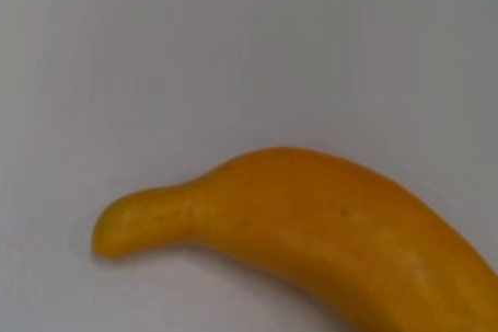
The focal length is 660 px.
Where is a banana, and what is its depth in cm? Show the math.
Position in the image: (307, 216)
Edge pixels: (312, 292), (352, 163)
Size in pixels = sqrt((352 - 312)**2 + (292 - 163)**2) = 135 px
True size ~ 3.6 cm
Depth = focal length * true size / size in pixels = 660 * 3.6 / 135 = 17.6 cm
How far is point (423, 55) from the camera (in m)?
0.240
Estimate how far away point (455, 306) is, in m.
0.169
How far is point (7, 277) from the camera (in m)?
0.170
